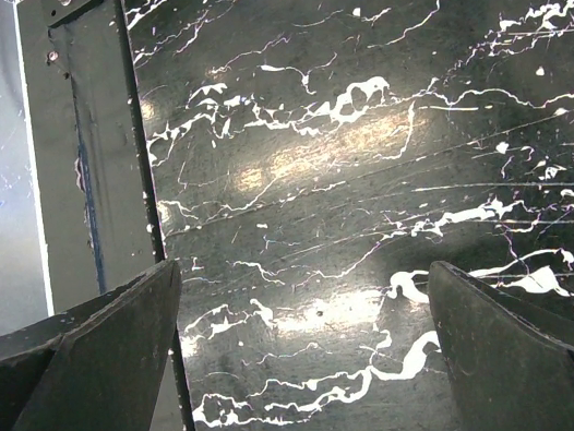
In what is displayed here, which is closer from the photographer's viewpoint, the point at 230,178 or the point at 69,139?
the point at 230,178

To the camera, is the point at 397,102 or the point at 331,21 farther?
the point at 331,21

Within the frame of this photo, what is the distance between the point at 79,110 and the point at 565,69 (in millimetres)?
385

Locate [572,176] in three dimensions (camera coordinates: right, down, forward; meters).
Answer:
(0.160, -0.022, 0.231)

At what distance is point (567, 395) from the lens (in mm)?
67

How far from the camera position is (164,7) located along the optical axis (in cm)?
36.8

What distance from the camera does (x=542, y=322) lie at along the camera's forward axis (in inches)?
3.43

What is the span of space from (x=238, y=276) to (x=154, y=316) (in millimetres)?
192

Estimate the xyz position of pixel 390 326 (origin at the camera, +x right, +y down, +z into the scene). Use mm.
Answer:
(65, 70, 267)

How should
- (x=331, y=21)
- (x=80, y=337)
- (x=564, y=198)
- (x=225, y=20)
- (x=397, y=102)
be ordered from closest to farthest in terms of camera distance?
1. (x=80, y=337)
2. (x=564, y=198)
3. (x=397, y=102)
4. (x=331, y=21)
5. (x=225, y=20)

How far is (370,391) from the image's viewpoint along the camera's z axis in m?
0.269

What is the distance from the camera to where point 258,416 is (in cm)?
30.1

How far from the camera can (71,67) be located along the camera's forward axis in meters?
0.406

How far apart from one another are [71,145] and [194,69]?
141 mm

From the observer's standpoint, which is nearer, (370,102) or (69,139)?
(370,102)

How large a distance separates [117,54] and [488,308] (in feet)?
1.266

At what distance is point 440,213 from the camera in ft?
0.852

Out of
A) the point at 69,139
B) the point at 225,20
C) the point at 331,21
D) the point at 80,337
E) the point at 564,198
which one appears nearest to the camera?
the point at 80,337

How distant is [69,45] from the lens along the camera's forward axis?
16.11 inches

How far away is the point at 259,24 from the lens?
326mm

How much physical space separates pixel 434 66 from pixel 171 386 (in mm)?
299

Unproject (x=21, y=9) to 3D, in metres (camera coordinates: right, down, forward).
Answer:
(-0.270, -0.210, 0.444)

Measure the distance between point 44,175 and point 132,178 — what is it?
4.24 inches
